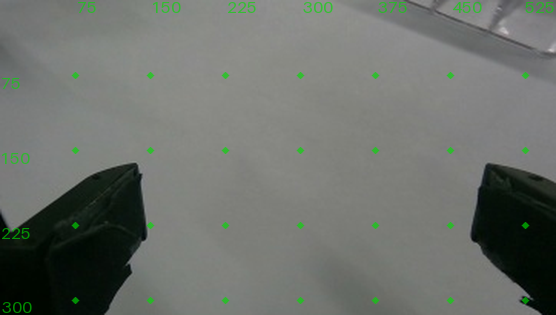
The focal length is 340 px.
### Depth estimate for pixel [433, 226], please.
Depth: 16.4 centimetres.

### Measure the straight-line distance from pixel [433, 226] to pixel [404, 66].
Estimated: 11.0 centimetres.

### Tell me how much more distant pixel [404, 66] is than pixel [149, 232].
Roughly 4.0 centimetres farther from the camera.

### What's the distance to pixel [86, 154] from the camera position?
Estimated at 21.7 centimetres.

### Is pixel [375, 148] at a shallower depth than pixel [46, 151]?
yes

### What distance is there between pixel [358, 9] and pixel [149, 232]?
About 21.9 centimetres apart.

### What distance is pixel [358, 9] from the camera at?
About 26.0 centimetres.

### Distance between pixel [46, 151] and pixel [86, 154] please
approx 3.1 centimetres

